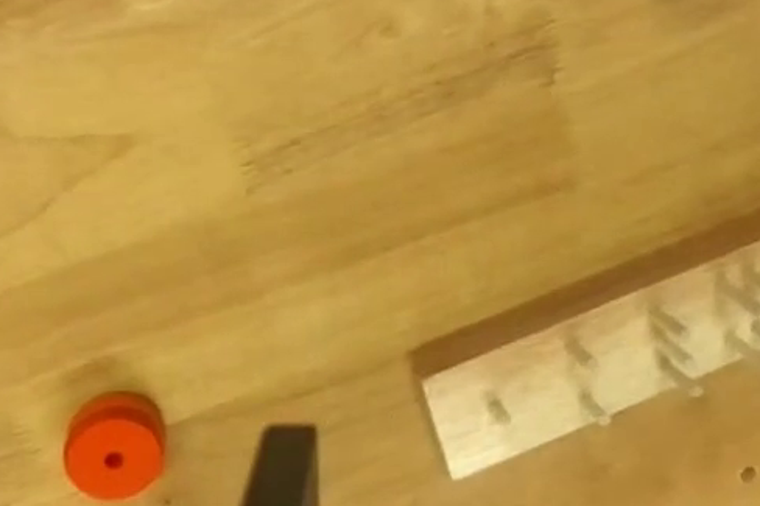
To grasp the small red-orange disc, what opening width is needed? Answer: 36 mm.
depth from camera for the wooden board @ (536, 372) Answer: 488 mm.
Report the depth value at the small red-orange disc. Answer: 431 mm.
